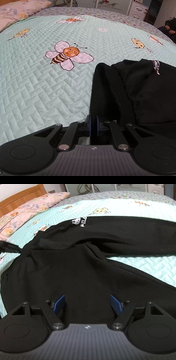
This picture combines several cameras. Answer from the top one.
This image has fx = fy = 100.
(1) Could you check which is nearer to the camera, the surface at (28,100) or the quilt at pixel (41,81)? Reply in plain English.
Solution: Looking at the surface at (28,100) and the quilt at pixel (41,81), the camera sits closer to the surface at (28,100).
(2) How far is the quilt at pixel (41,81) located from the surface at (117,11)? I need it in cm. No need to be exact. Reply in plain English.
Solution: The real-world distance between the quilt at pixel (41,81) and the surface at (117,11) is approximately 257 cm.
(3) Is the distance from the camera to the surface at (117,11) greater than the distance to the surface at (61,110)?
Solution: yes
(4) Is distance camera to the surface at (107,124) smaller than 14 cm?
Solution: yes
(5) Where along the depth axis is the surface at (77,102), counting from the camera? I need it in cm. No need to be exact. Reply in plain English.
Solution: The camera sees the surface at (77,102) at a depth of 19 cm.
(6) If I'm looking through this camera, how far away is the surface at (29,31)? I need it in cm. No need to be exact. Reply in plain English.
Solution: The picture puts the surface at (29,31) at a depth of 41 cm.
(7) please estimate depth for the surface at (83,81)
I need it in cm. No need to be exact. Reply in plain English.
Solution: Looking through the camera, the surface at (83,81) is about 22 cm away.
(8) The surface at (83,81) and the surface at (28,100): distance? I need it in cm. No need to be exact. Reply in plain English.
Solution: The Euclidean distance from the surface at (83,81) to the surface at (28,100) measures 12 cm.
